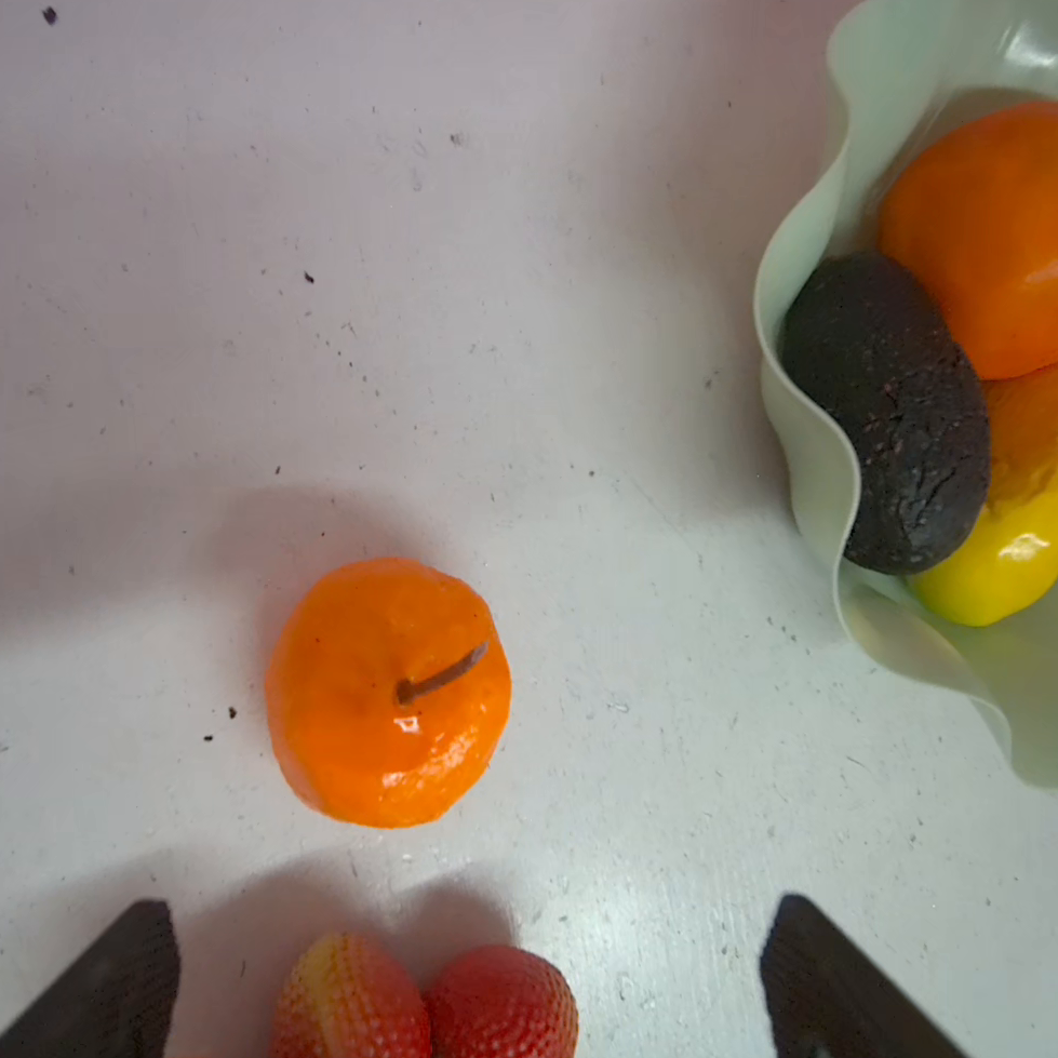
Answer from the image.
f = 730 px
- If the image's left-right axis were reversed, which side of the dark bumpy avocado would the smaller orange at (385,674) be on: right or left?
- right
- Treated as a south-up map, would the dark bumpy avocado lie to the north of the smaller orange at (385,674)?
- no
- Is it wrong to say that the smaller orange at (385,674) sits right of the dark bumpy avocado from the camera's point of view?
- yes
